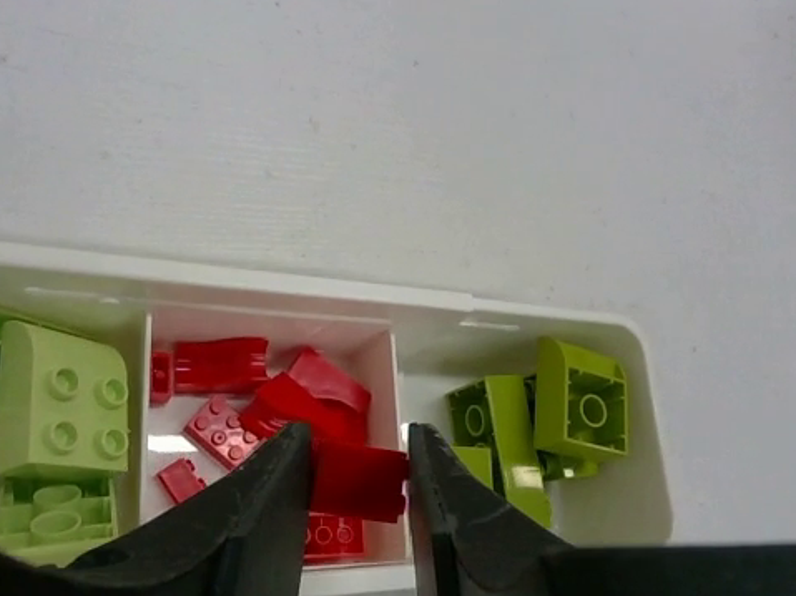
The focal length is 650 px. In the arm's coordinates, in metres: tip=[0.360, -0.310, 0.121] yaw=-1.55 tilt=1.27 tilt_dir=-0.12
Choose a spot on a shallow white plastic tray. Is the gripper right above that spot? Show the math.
Shallow white plastic tray: pixel (524, 314)
Where the gripper would land: (255, 501)
Offset right in the image: about 0.083 m
Offset up in the image: about 0.066 m
Image right, in the arm's axes = (cos(yaw), sin(yaw)) = (cos(-1.55), sin(-1.55)) = (0.021, -1.000)
Image up, in the arm's axes = (-sin(yaw), cos(yaw)) = (1.000, 0.021)
Move = offset right * image right + offset up * image up = 0.083 * (0.021, -1.000) + 0.066 * (1.000, 0.021) = (0.068, -0.082) m
Goal = tip + move = (0.360, -0.310) + (0.068, -0.082) = (0.428, -0.392) m
Length of the move = sqrt(0.068^2 + (-0.082)^2) = 0.107 m
Lined up (within 0.02 m)? 0.107 >= 0.02, so no
